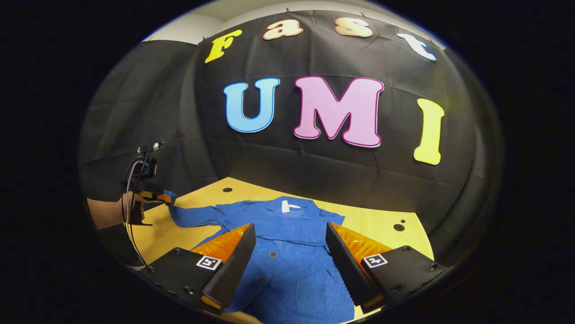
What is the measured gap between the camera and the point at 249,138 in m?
0.728

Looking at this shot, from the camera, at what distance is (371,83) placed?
0.401 meters

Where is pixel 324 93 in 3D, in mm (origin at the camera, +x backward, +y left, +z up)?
(-501, -146, 332)

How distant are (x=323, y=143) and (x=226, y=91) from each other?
62.2 centimetres

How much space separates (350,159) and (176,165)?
106.2 cm

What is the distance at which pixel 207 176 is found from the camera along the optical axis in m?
0.932

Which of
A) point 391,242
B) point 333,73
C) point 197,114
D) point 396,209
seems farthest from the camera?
point 197,114

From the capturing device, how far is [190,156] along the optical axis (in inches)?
32.46

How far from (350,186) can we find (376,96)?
0.448m

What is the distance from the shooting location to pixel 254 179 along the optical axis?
823mm

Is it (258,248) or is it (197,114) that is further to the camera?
(197,114)

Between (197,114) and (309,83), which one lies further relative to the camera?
(197,114)

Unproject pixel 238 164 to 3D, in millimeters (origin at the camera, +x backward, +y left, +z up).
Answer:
(-831, 302, 10)

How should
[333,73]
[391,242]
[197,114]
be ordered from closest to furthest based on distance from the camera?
1. [391,242]
2. [333,73]
3. [197,114]

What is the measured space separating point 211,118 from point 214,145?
0.204 meters

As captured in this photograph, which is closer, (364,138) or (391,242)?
(391,242)

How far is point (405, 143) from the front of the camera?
426 millimetres

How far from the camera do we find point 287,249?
35.4cm

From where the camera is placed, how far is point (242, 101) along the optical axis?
662mm

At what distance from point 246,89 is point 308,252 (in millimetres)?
835

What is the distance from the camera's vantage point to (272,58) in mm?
530

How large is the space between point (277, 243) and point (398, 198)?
22.43 inches

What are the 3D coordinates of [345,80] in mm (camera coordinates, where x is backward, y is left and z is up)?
(-451, -231, 389)
